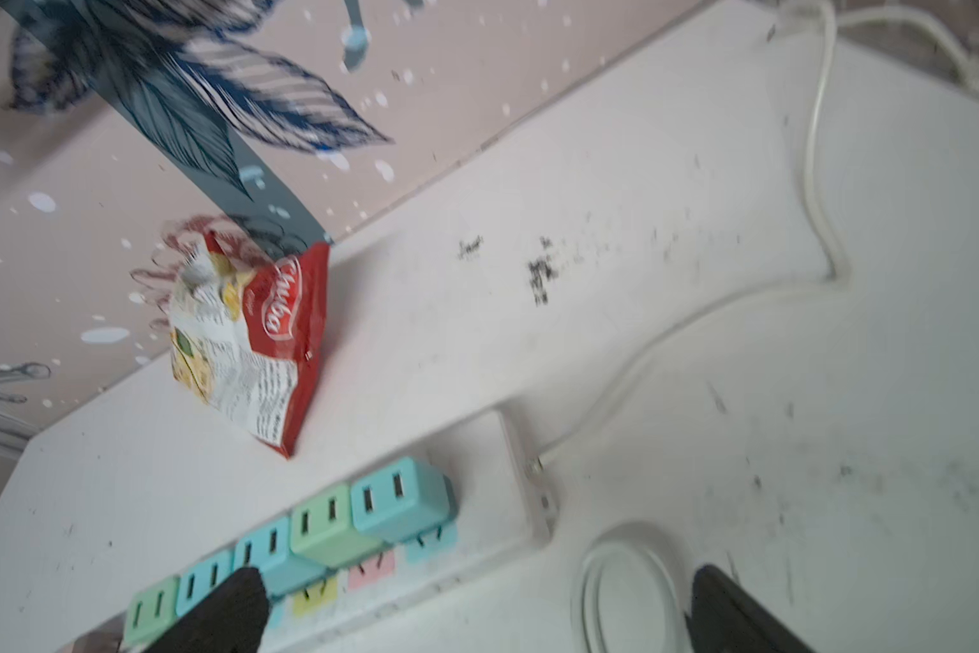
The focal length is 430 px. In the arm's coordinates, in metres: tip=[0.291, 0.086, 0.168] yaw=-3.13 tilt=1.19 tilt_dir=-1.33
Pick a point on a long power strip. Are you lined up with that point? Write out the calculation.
Long power strip: at (483, 455)
Where the gripper would land if lowered vertically: (632, 645)
Gap right in the image ≈ -0.060 m
Gap up in the image ≈ 0.090 m
Image right, in the arm's axes = (cos(yaw), sin(yaw)) = (cos(-3.13), sin(-3.13)) = (-1.000, -0.012)
Image up, in the arm's axes = (-sin(yaw), cos(yaw)) = (0.012, -1.000)
Move = gap right · image right + gap up · image up = -0.060 · (-1.000, -0.012) + 0.090 · (0.012, -1.000) = (0.061, -0.089) m
New position = tip + move = (0.291, 0.086) + (0.061, -0.089) = (0.352, -0.003) m
Distance to move = √(0.061² + (-0.089)²) = 0.108 m
Lined up (within 0.02 m)? 0.108 ≥ 0.02, so no
